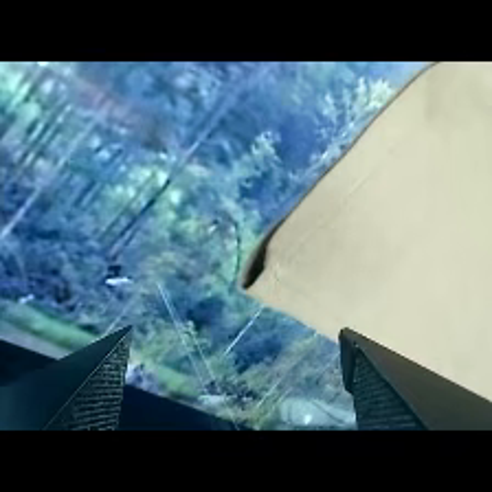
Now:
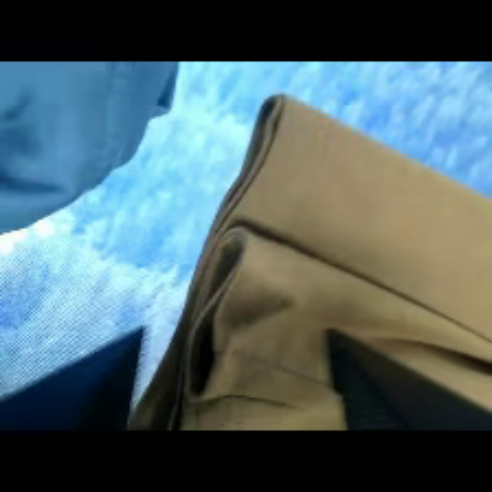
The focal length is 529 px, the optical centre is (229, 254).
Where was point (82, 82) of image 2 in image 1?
out of view
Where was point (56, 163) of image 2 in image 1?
out of view
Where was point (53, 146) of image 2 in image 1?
out of view
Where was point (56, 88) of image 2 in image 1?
out of view
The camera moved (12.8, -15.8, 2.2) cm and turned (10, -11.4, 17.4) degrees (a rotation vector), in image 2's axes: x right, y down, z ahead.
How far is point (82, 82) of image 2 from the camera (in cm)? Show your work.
Same point in image 1: out of view, so can't triangulate
Depth by eye ≈ 11.7 cm
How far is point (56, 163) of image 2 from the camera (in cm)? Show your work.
Same point in image 1: out of view, so can't triangulate
Depth by eye ≈ 12.2 cm
